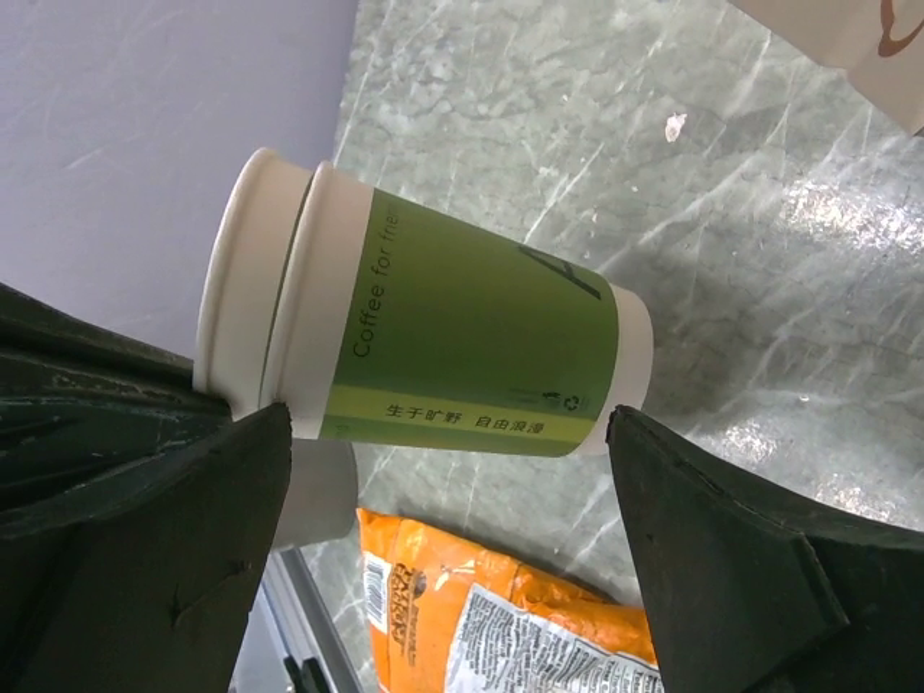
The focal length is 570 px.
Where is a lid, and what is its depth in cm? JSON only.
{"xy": [246, 275], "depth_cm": 13.5}
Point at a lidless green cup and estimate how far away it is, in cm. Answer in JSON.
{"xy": [402, 325], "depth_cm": 14.6}
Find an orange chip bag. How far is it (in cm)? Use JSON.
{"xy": [467, 620], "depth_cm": 26.6}
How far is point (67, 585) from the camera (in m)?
0.066
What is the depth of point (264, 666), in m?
0.618
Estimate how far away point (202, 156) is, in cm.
45.4
